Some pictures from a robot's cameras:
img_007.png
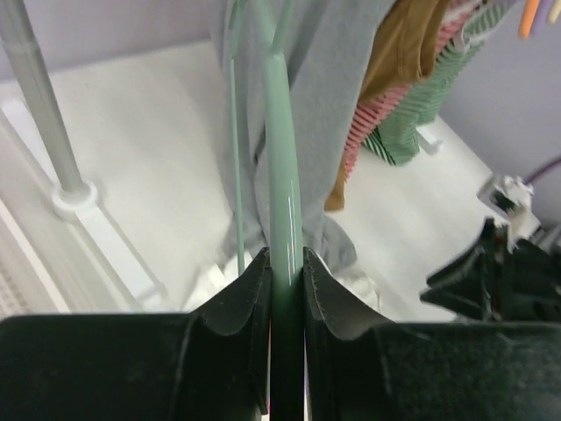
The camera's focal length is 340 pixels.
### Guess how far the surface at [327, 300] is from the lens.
3.5 inches

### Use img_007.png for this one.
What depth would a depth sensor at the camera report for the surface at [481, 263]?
14.7 inches

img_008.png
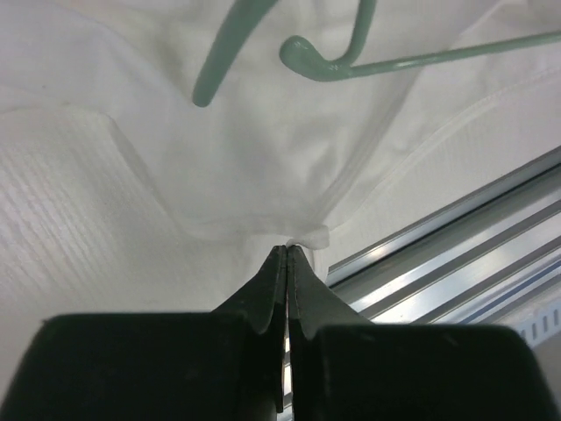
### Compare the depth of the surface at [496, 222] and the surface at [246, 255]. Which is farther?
the surface at [496, 222]

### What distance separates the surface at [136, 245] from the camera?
6.4 inches

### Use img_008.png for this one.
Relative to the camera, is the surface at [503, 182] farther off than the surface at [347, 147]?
yep

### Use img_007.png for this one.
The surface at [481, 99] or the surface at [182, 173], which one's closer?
the surface at [182, 173]

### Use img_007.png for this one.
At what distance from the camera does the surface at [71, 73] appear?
22.5 inches

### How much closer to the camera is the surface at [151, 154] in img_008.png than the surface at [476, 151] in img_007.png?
25.6 inches

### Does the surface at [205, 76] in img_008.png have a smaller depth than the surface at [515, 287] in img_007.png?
yep

